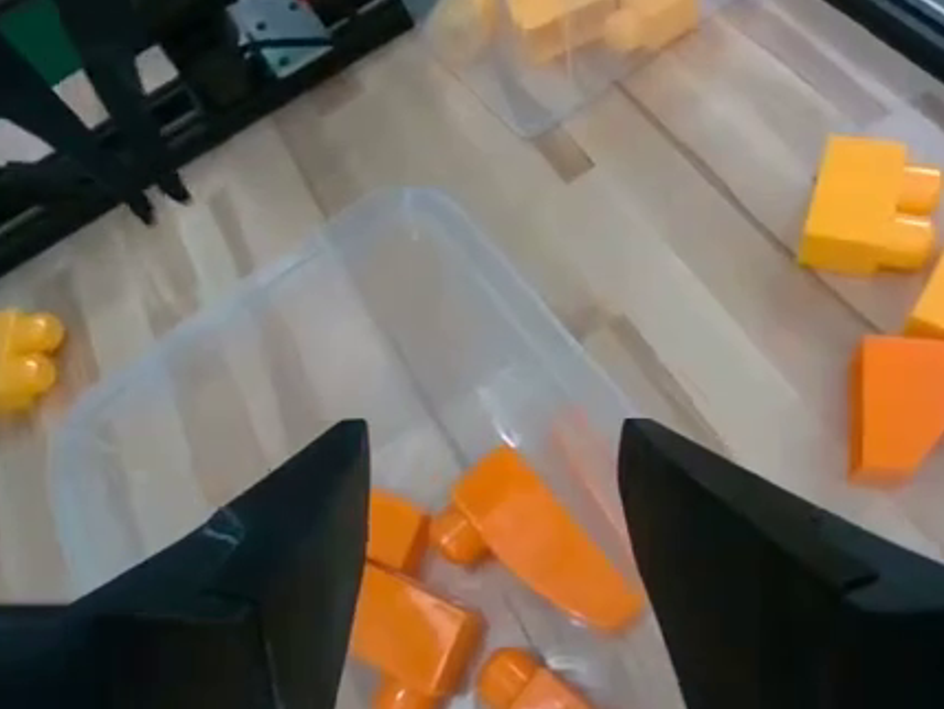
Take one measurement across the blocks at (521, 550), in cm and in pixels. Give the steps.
Real size ≈ 8.3 cm
Opposite edges: (460, 481), (583, 620)
Size in the image = sqrt((583 - 460)^2 + (620 - 481)^2) = 186 px
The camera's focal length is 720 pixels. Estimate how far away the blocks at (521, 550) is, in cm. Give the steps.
Distance from the camera = focal length * real size / size in the image = 720 * 8.3 / 186 = 32.1 cm
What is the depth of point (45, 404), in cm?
48.3
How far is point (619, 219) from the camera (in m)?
0.426
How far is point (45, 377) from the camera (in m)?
0.475
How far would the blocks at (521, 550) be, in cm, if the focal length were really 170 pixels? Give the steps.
Distance from the camera = focal length * real size / size in the image = 170 * 8.3 / 186 = 7.6 cm
